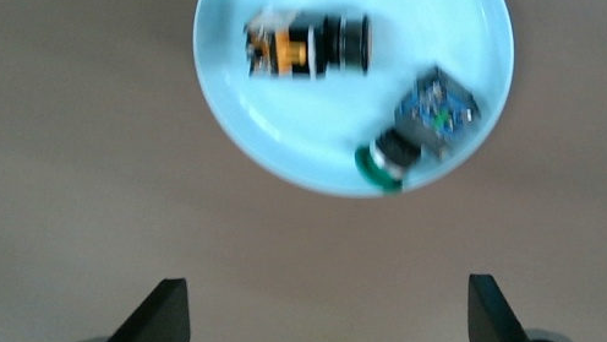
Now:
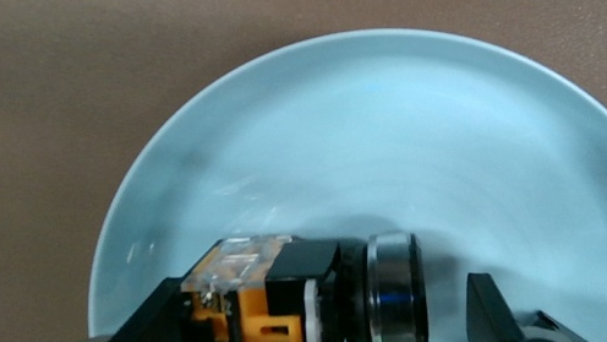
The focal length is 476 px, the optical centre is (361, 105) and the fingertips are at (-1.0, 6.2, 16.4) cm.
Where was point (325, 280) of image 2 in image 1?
[318, 32]
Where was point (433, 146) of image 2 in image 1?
out of view
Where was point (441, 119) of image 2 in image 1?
out of view
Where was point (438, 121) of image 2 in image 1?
out of view
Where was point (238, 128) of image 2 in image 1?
out of view
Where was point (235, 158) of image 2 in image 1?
out of view
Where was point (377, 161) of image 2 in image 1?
out of view
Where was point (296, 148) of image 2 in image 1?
out of view
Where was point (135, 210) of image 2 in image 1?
out of view
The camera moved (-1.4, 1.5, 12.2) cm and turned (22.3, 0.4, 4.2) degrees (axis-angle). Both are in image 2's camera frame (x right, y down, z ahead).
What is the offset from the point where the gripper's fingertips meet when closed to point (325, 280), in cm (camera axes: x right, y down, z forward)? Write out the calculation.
In image 1: (318, 32)
Lens distortion: small
Corrected for the turn = (318, 32) rotated by (-22.3, -0.4, -4.2) degrees = (315, 223)
Disparity in y = 223 - 280 = -57 px
Pixels from centre = 223 - 105 = 118 px
Depth = (focal length * move down - pixels from centre * move ahead) / disparity = (476 * 1.5 - 118 * 12.2) / (-57) = (714 - 1439.6) / (-57) = -725.6 / (-57) = 12.7 cm
Right of the camera = (x - centre x) * depth / focal length = (325 - 361) * 12.7 / 476 = -1.0 cm
Down from the camera = (y - centre y) * depth / focal length = (280 - 105) * 12.7 / 476 = 4.7 cm
Offset = (right, down, depth) - fingertips = (-1.0, 4.7, 12.7) - (-1.0, 6.2, 16.4) = (0.0, -1.5, -3.7) cm
If I closed now, would that point be between the fingertips? no
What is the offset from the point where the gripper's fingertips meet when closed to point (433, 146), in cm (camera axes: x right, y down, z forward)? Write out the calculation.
In image 1: out of view, so can't triangulate
Estimated depth ~ 15.2 cm
Right of the camera = (x - centre x) * depth / focal length = (433 - 361) * 15.2 / 476 = 2.3 cm
Down from the camera = (y - centre y) * depth / focal length = (146 - 105) * 15.2 / 476 = 1.3 cm
Offset = (right, down, depth) - fingertips = (2.3, 1.3, 15.2) - (-1.0, 6.2, 16.4) = (3.3, -4.9, -1.2) cm
If I closed now, would that point be between the fingertips? no
